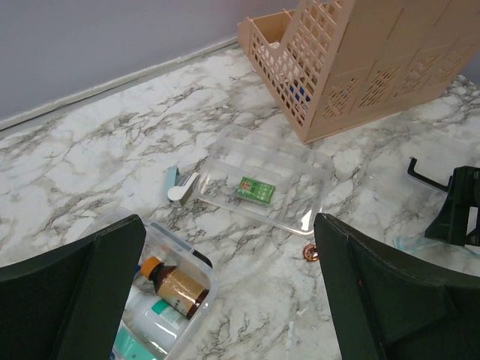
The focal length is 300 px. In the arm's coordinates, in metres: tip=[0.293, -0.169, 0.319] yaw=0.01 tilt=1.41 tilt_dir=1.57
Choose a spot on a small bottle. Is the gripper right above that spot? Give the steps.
Small bottle: at (175, 286)
Going straight down, the gripper lands at: (228, 306)
Error right in the image: about -0.069 m
Error up in the image: about 0.019 m
Image right, in the arm's axes = (cos(yaw), sin(yaw)) = (cos(0.01), sin(0.01)) = (1.000, 0.010)
Image up, in the arm's axes = (-sin(yaw), cos(yaw)) = (-0.010, 1.000)
Move = error right * image right + error up * image up = -0.069 * (1.000, 0.010) + 0.019 * (-0.010, 1.000) = (-0.069, 0.018) m
Goal = tip + move = (0.293, -0.169) + (-0.069, 0.018) = (0.224, -0.151) m
Length of the move = sqrt((-0.069)^2 + 0.018^2) = 0.071 m
Lined up (within 0.02 m)? 0.071 >= 0.02, so no
